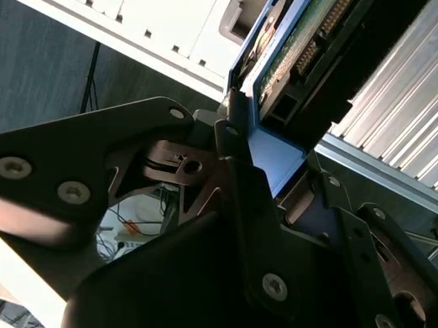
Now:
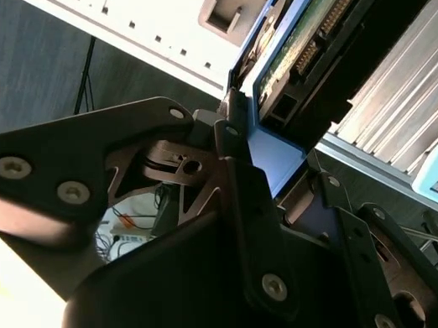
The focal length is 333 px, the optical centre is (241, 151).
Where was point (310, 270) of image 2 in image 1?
on the gripper
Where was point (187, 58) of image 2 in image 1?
[205, 68]
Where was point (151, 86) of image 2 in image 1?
[157, 91]
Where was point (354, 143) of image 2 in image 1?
[380, 158]
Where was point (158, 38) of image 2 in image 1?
[175, 47]
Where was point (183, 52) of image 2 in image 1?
[202, 62]
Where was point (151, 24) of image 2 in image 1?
[168, 33]
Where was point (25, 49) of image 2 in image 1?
[28, 53]
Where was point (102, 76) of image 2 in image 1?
[107, 81]
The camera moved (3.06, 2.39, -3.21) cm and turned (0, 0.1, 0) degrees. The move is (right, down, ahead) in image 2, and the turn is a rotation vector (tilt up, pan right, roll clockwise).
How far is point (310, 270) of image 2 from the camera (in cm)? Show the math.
Same point in image 1: it moves with the camera, so can't triangulate
Estimated depth ≈ 8.3 cm
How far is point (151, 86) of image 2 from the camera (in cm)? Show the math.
Same point in image 1: (157, 91)
Lens distortion: small
Without the rotation = (157, 91) rotated by (0, -0.1, 0) degrees = (156, 91)
Shift in x = 156 - 151 = 5 px, too small to triangulate
Estimated depth ≈ 135.9 cm
